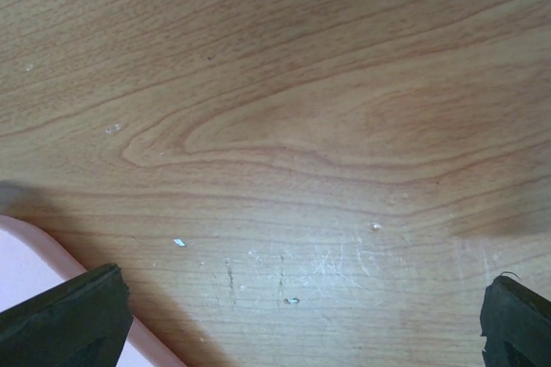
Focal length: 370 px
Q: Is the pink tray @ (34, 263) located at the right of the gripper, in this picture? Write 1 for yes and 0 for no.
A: 0
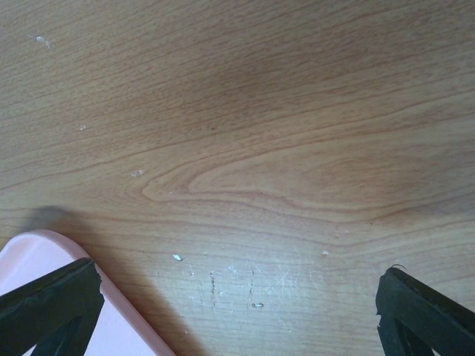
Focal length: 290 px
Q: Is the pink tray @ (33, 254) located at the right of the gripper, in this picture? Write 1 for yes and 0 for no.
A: 0
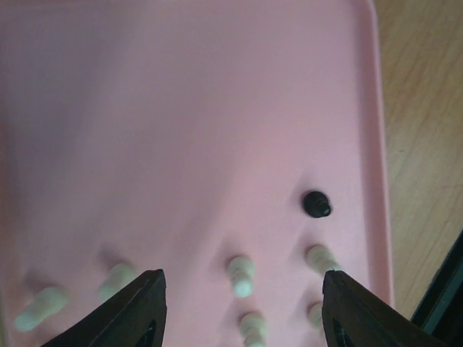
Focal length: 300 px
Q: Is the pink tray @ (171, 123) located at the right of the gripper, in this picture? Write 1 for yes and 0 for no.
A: 0
